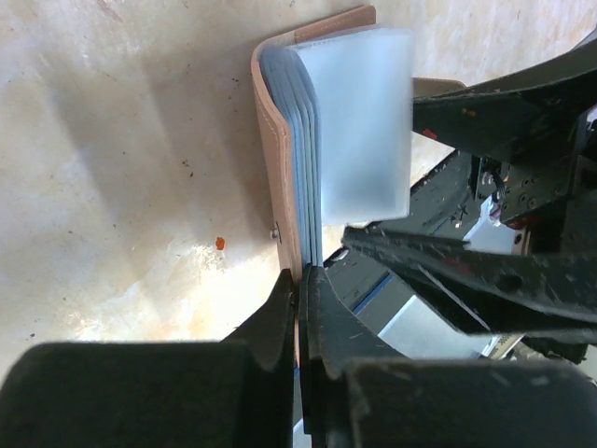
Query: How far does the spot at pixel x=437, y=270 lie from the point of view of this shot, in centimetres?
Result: Roughly 17.0 cm from the viewpoint.
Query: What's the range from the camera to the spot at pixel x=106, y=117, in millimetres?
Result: Depth: 134 mm.
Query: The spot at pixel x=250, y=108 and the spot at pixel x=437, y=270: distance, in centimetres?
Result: Approximately 10.6 cm.
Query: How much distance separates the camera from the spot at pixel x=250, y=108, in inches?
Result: Depth: 6.9 in.
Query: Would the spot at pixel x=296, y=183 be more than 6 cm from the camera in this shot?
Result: Yes.
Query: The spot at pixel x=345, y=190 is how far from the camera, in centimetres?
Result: It's 20.6 cm away.
